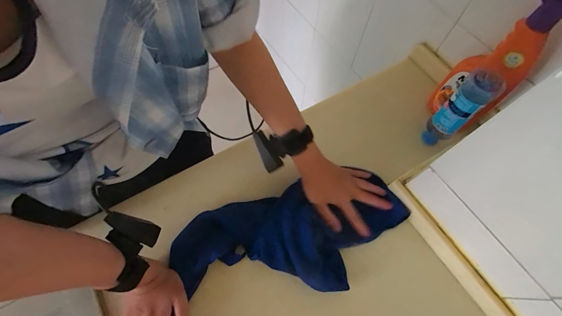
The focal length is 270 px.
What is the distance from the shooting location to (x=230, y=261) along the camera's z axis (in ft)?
1.368

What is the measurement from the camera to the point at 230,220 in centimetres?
41.9

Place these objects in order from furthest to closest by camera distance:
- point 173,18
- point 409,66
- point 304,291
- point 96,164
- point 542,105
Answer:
point 409,66
point 304,291
point 96,164
point 542,105
point 173,18

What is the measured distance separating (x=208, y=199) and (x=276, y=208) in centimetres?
13.2

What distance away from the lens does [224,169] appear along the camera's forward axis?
0.493 m

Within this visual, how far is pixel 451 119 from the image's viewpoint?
1.439 ft

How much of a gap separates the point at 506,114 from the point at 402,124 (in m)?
0.393

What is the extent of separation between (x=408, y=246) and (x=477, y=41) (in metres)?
0.393

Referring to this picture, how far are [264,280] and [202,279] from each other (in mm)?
99

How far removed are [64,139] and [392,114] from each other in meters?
0.658

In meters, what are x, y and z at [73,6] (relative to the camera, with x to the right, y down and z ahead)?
(-0.106, -0.078, 0.139)

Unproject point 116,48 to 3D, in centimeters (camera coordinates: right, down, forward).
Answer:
(-9.7, -6.4, 16.0)

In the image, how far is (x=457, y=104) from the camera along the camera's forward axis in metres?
0.419

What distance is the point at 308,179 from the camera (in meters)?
0.432

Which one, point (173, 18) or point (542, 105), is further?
point (542, 105)

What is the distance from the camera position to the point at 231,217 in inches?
16.59

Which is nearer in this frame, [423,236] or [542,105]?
[542,105]

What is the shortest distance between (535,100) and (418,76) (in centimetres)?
38.9

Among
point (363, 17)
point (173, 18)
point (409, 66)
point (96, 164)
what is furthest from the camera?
point (363, 17)

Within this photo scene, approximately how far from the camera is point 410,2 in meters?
0.583

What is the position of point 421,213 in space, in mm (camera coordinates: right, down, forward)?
(224, 88, 434)

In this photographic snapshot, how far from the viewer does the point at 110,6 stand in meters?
0.144

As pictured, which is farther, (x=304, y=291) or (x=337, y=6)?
(x=337, y=6)
